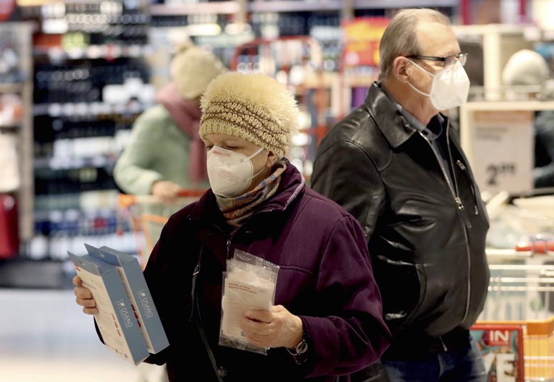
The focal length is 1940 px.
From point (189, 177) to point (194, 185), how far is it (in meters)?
0.07

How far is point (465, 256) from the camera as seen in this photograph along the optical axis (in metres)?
5.15

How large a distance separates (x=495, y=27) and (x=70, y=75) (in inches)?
416

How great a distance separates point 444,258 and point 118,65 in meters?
14.9

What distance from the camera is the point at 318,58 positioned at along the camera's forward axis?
50.5ft

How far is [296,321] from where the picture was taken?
12.7 feet

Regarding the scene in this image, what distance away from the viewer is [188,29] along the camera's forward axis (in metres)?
22.8

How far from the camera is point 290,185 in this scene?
427 centimetres

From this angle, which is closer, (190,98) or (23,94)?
(190,98)

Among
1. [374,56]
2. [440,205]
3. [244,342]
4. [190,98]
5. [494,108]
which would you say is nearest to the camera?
[244,342]

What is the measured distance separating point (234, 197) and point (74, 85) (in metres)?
15.3

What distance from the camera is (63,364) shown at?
13199 millimetres

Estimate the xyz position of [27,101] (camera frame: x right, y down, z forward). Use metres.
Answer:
(-2.35, -0.84, 18.36)

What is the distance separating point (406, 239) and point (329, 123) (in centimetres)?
1181

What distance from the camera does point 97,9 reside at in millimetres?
19988

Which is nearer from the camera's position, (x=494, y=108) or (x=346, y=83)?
(x=494, y=108)

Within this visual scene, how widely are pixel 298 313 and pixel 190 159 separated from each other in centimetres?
660

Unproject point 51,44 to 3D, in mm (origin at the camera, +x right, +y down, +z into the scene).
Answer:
(-2294, -1495, 19736)

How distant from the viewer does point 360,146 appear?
5.05 m

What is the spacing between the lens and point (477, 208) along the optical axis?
5.37 meters

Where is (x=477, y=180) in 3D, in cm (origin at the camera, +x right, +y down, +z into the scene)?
(84, -4, 815)

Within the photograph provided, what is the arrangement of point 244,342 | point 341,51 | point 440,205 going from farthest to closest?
point 341,51 → point 440,205 → point 244,342

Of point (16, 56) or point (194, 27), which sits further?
point (194, 27)
